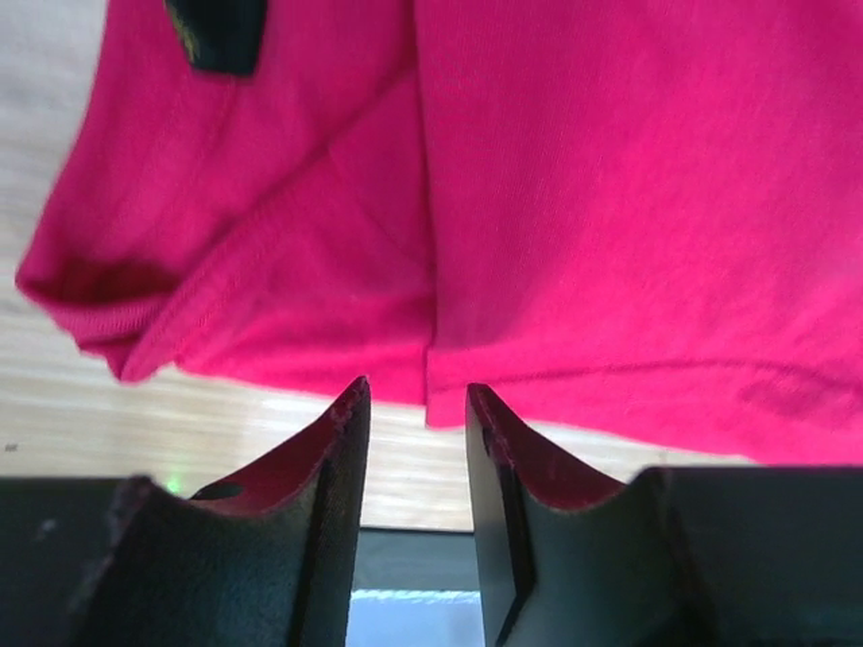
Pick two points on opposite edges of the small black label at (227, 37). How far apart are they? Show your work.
True size ≈ 1.3 cm
Opposite edges: (180, 37), (260, 37)
Apparent size = 260 - 180 = 80 px
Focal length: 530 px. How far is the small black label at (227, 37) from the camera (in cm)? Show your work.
Distance from the camera = focal length * true size / apparent size = 530 * 1.3 / 80 = 8.6 cm
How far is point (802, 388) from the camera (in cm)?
19.2
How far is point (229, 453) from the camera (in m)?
0.219
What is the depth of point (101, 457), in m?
0.214
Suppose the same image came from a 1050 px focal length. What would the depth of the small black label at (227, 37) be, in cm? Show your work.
Distance from the camera = focal length * true size / apparent size = 1050 * 1.3 / 80 = 17.1 cm
